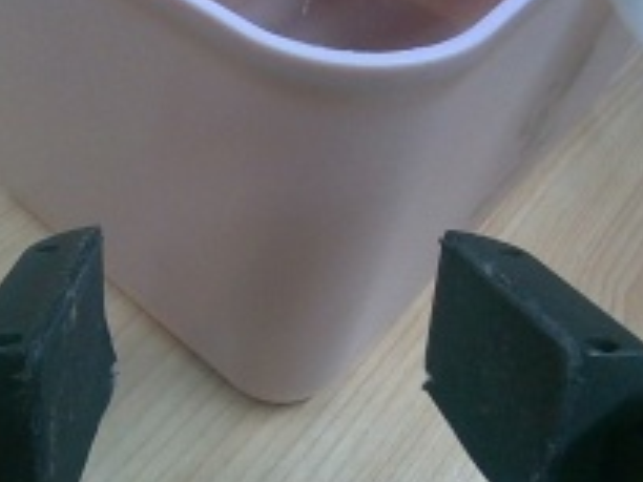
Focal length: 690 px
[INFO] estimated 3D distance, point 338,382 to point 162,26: 137 mm
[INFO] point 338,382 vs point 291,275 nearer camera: Point 291,275
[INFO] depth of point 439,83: 112 mm
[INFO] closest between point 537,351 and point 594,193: Point 537,351
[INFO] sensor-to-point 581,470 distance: 81 mm
